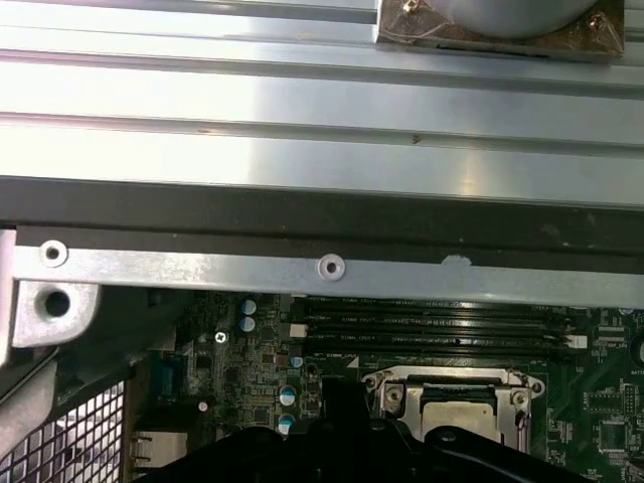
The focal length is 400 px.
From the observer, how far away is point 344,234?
0.238 ft

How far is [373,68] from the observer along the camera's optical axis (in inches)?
10.05

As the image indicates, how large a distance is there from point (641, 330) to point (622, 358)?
0.065 feet

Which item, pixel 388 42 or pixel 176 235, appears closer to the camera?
pixel 176 235

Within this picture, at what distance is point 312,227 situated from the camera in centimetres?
7.2

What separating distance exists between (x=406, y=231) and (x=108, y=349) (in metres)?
0.097

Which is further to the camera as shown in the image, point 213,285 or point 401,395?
point 401,395

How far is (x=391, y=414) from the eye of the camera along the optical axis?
21.4 cm

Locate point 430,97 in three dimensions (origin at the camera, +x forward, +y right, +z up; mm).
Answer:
(255, 71, 96)

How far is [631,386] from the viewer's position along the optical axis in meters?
0.224

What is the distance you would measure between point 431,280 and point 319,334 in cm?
14.9

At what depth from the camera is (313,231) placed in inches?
2.84

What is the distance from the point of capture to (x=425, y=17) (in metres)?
0.247

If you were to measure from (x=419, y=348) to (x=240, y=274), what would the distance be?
17.0 centimetres

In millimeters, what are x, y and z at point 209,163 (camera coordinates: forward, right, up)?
(249, -69, 52)

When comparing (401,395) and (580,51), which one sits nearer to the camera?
(401,395)

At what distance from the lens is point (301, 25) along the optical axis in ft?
0.838
